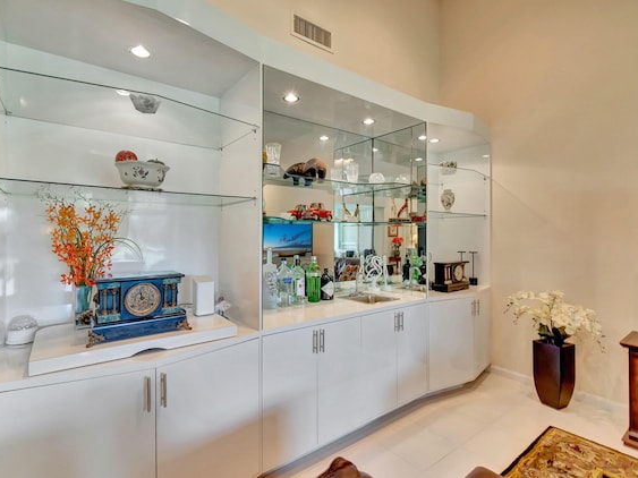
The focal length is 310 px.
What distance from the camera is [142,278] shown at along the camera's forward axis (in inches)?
59.9

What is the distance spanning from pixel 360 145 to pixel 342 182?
0.60 meters

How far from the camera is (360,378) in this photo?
2.23 meters

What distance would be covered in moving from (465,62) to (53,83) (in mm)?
4127

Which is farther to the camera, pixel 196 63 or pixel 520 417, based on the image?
pixel 520 417

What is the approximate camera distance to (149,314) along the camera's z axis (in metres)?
1.53

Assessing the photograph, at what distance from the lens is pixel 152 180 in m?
1.63

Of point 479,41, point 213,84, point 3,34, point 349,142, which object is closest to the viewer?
point 3,34

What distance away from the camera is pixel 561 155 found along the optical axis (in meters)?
3.09

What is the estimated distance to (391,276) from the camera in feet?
11.1

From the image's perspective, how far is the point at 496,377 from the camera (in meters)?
3.40

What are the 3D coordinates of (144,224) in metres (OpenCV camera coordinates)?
(-1.10, -0.09, 1.88)

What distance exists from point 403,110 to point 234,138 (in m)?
1.45

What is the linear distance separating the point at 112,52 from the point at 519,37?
3.86 meters

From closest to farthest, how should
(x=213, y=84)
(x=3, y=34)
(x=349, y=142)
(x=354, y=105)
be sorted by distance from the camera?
(x=3, y=34) → (x=213, y=84) → (x=354, y=105) → (x=349, y=142)

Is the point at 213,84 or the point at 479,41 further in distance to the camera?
the point at 479,41

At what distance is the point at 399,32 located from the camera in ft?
12.0

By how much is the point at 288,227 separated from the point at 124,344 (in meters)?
1.50

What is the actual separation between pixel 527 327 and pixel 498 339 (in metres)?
0.33

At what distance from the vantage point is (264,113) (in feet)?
7.95

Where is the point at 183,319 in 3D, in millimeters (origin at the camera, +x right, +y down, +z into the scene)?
(-738, 438, 1617)

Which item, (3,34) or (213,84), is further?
(213,84)

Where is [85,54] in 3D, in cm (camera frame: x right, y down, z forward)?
(-130, -102, 164)
